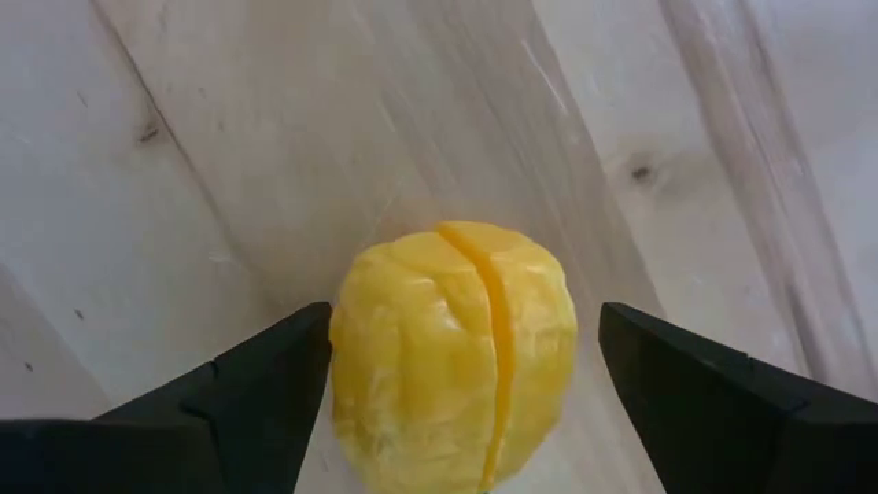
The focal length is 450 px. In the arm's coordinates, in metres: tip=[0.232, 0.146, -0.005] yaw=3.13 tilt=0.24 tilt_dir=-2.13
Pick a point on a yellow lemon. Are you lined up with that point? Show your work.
Yellow lemon: at (453, 360)
Spot straight below the gripper: (480, 321)
Error right in the image ≈ -0.011 m
Error up in the image ≈ 0.001 m
Image right, in the arm's axes = (cos(yaw), sin(yaw)) = (cos(3.13), sin(3.13)) = (-1.000, 0.012)
Image up, in the arm's axes = (-sin(yaw), cos(yaw)) = (-0.012, -1.000)
Move = error right * image right + error up * image up = -0.011 * (-1.000, 0.012) + 0.001 * (-0.012, -1.000) = (0.011, -0.001) m
Target = tip + move = (0.232, 0.146) + (0.011, -0.001) = (0.243, 0.145) m
Distance to move = sqrt(0.011^2 + (-0.001)^2) = 0.011 m
Lined up (within 0.02 m)? 0.011 < 0.02, so yes
